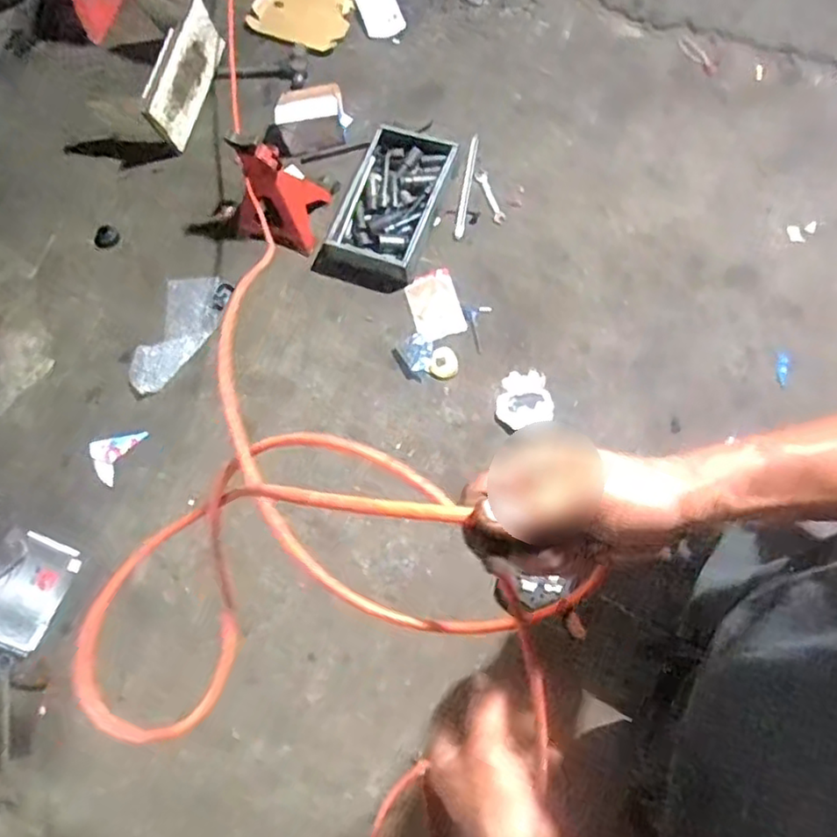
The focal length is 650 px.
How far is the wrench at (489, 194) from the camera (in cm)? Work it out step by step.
Opposite edges: (479, 171), (502, 224)
Real size across the view ≈ 13.8 cm
Size in pixels = √((502 - 479)² + (224 - 171)²) = 58 px
Depth = focal length · real size / size in pixels = 650 · 13.8 / 58 = 154.7 cm
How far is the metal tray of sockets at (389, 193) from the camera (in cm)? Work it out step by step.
Opposite edges: (423, 133), (361, 270)
Real size across the view ≈ 34.7 cm
Size in pixels = √((423 - 361)² + (270 - 133)²) = 150 px
Depth = focal length · real size / size in pixels = 650 · 34.7 / 150 = 150.4 cm
